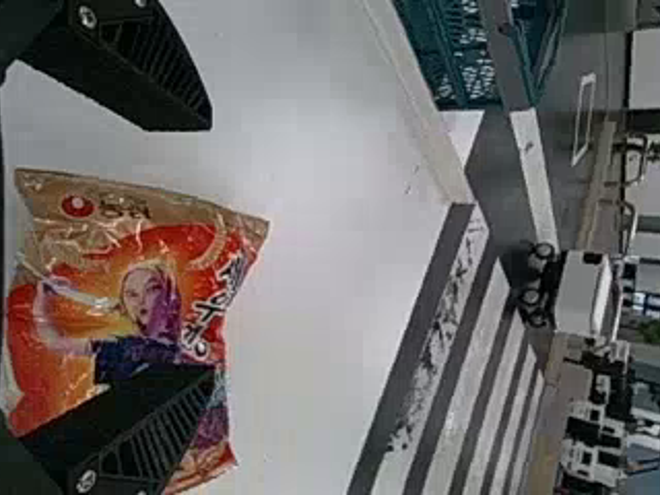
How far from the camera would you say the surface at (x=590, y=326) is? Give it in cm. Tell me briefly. It's about 386.7 cm away.
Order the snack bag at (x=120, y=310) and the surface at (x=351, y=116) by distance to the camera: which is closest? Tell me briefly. The snack bag at (x=120, y=310), by the look of it.
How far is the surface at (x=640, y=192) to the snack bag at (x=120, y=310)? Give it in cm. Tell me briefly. About 1365.1 cm apart.
